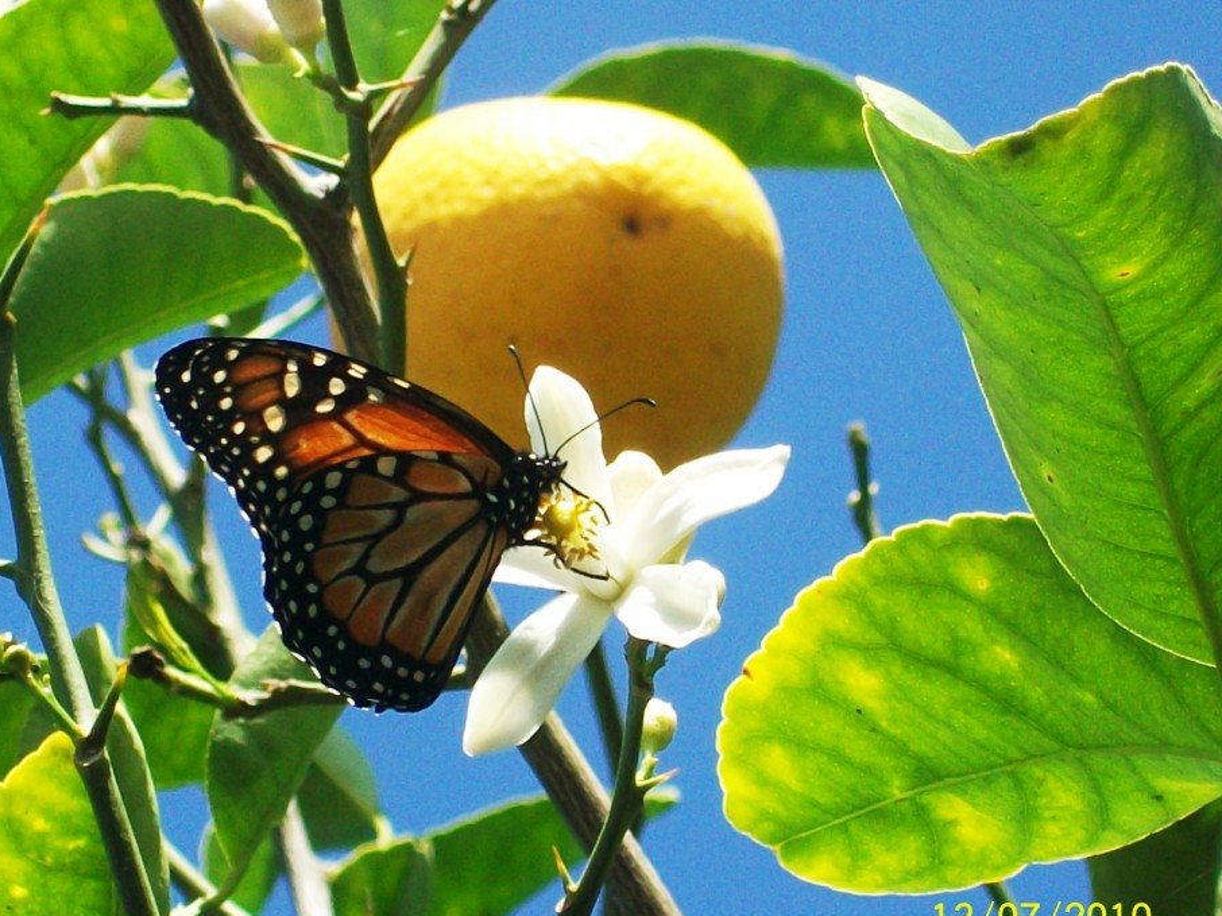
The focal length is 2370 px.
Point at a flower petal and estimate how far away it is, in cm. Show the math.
Location: (699, 498)
Endpoints: (623, 540), (788, 448)
Size in pixels = sqrt((788 - 623)^2 + (540 - 448)^2) = 189 px
Actual size: about 2.2 cm
Depth = focal length * actual size / size in pixels = 2370 * 2.2 / 189 = 27.6 cm
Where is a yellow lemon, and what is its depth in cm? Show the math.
Location: (586, 266)
Endpoints: (381, 166), (770, 354)
Size in pixels = sqrt((770 - 381)^2 + (354 - 166)^2) = 432 px
Actual size: about 6.1 cm
Depth = focal length * actual size / size in pixels = 2370 * 6.1 / 432 = 33.5 cm
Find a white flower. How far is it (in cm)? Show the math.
Location: (607, 559)
Endpoints: (478, 754), (715, 453)
Size in pixels = sqrt((715 - 478)^2 + (754 - 453)^2) = 383 px
Actual size: about 4.5 cm
Depth = focal length * actual size / size in pixels = 2370 * 4.5 / 383 = 27.8 cm
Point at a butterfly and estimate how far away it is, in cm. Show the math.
Location: (356, 505)
Endpoints: (212, 339), (467, 629)
Size in pixels = sqrt((467 - 212)^2 + (629 - 339)^2) = 386 px
Actual size: about 5.1 cm
Depth = focal length * actual size / size in pixels = 2370 * 5.1 / 386 = 31.3 cm
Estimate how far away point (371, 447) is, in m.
0.32
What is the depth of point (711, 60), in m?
0.40
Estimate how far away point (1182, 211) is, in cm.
24.7
